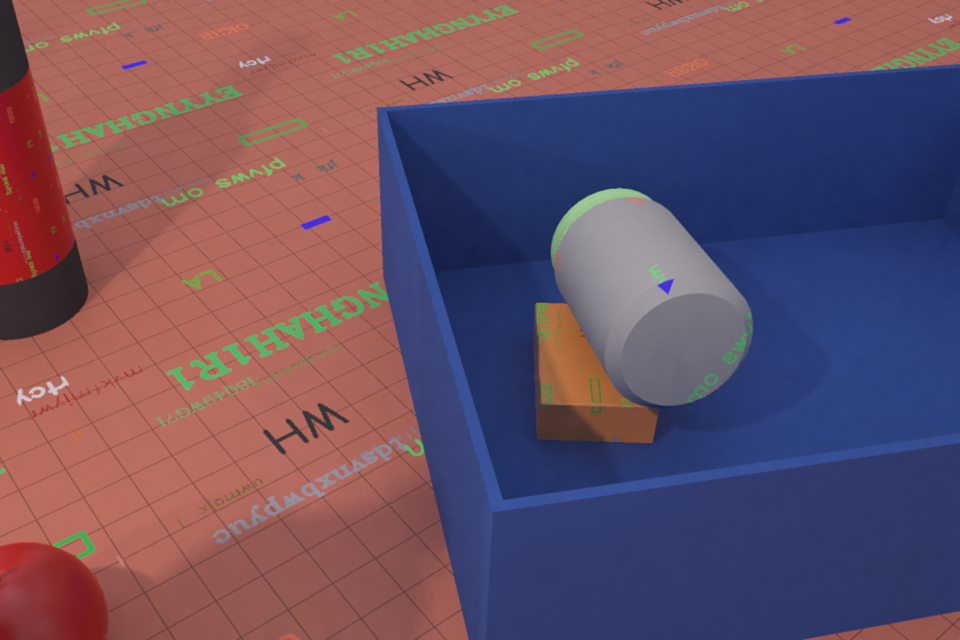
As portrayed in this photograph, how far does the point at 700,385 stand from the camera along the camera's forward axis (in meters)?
0.50

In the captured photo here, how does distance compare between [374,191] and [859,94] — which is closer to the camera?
[859,94]

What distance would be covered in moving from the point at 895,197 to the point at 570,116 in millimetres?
252

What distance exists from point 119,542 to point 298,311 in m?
0.19

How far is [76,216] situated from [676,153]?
403 mm

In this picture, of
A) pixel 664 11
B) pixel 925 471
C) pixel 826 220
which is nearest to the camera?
pixel 925 471

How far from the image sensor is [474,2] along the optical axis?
1009 millimetres

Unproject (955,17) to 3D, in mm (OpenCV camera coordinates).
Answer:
(465, -296, 1015)

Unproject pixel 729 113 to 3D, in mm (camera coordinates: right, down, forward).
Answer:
(153, -127, 637)

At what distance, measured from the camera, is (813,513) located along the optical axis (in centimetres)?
40.5

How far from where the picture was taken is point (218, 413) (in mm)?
566

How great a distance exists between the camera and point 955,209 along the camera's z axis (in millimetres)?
716

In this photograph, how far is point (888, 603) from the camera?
18.19 inches

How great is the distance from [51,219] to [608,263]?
315mm

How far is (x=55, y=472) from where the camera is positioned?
53.0cm

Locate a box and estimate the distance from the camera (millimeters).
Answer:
(579, 387), 545 millimeters

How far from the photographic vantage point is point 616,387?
0.50m

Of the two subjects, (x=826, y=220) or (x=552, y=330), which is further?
(x=826, y=220)
